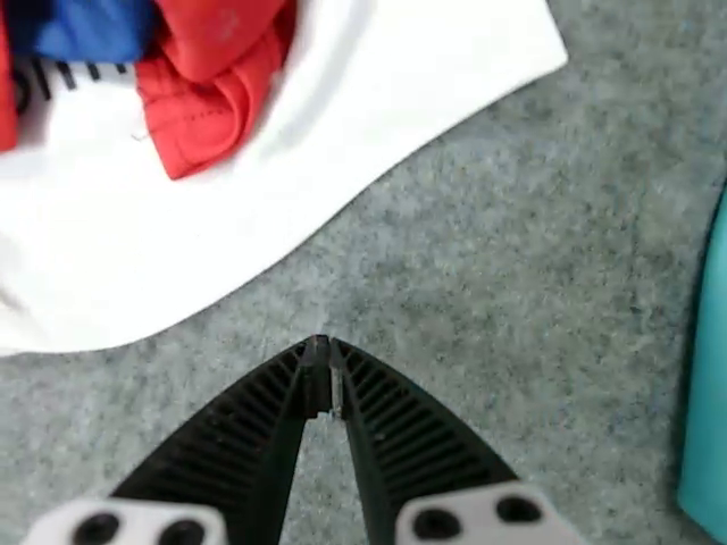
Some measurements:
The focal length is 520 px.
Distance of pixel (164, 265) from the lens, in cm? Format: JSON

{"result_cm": 13.1}

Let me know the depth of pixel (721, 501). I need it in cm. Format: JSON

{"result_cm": 13.5}

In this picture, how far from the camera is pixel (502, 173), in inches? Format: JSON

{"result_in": 5.3}

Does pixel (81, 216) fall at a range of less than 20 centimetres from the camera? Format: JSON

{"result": true}

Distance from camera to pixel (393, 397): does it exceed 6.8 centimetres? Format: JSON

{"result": true}

